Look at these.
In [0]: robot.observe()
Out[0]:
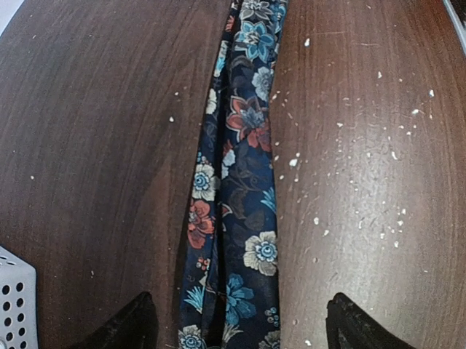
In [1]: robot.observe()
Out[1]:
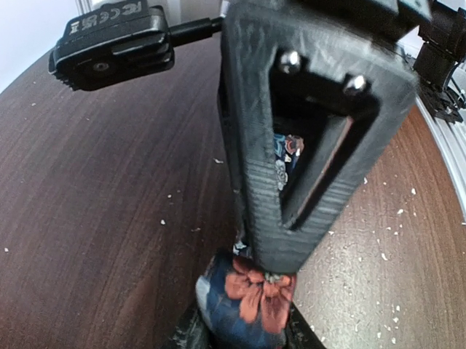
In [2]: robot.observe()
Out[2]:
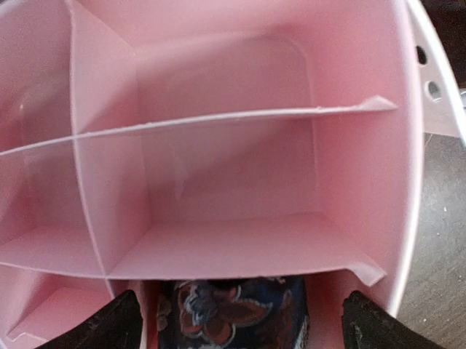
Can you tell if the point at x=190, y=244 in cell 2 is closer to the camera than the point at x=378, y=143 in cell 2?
no
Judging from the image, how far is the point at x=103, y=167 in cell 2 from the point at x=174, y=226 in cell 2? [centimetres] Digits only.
6.3
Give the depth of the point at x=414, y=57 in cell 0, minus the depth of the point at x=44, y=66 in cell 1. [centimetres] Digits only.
-16.5
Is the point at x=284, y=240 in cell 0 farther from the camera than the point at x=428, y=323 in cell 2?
no
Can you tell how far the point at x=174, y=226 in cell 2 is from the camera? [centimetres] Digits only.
14.8
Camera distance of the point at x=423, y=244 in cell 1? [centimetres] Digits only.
15.7
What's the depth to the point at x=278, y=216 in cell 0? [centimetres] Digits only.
15.1
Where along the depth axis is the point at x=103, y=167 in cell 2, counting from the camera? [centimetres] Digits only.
10.1
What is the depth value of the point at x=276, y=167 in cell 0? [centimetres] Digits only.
15.6
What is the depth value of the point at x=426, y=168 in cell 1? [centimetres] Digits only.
20.5
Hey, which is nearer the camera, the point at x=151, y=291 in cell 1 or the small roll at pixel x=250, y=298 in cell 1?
small roll at pixel x=250, y=298 in cell 1
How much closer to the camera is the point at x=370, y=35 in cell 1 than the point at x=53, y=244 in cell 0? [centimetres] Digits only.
9.9
